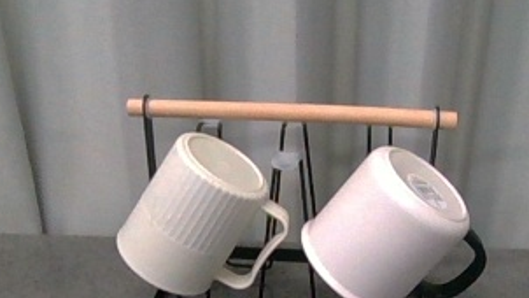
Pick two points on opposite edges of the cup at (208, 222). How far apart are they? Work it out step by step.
Actual size ≈ 11.7 cm
Opposite edges: (165, 290), (249, 159)
Size in pixels = √((249 − 165)² + (290 − 159)²) = 156 px
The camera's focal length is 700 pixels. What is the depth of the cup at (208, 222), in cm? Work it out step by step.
Distance from the camera = focal length × actual size / size in pixels = 700 × 11.7 / 156 = 52.5 cm
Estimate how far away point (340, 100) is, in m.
0.677
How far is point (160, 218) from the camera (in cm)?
49.6
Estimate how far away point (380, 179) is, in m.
0.467
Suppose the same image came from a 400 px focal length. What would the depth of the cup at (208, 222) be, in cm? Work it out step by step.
Distance from the camera = focal length × actual size / size in pixels = 400 × 11.7 / 156 = 30.0 cm
